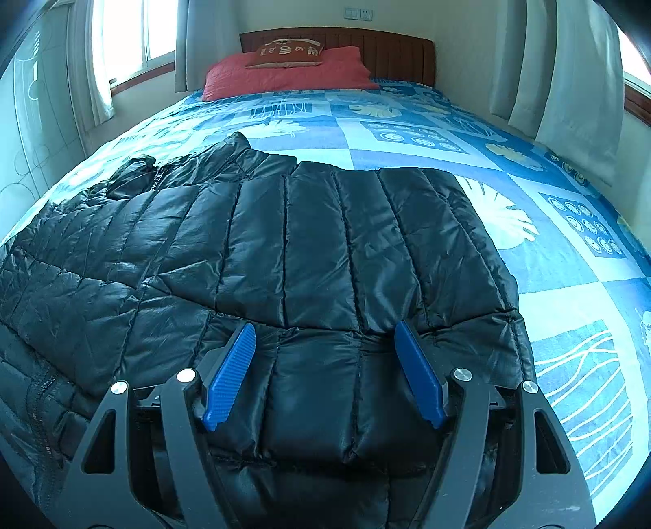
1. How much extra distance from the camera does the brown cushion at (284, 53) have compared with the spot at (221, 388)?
About 75.7 centimeters.
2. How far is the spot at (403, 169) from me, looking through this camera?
About 19.7 centimeters.
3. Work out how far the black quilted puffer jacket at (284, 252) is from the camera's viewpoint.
About 14.6 centimeters.
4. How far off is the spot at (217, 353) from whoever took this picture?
About 8.3 centimeters.
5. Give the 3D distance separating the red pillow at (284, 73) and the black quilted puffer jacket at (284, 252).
About 108.9 centimeters.
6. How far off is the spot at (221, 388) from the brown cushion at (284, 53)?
About 126.3 centimeters.
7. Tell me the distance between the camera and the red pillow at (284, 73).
About 84.5 centimeters.
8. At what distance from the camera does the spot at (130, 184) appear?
About 21.1 centimeters.
